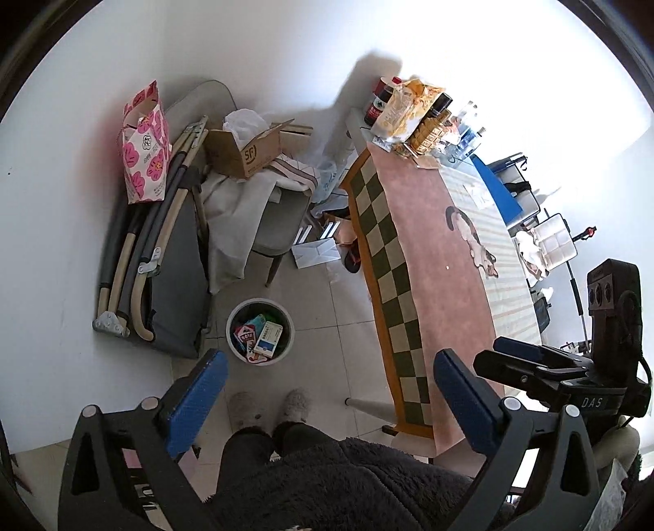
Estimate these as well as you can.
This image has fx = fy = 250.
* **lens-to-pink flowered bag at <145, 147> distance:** 13 in
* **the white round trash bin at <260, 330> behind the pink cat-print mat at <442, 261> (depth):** 9 in
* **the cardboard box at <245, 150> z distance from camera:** 25 in
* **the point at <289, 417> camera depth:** 38 in
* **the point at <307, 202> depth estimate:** 37 in
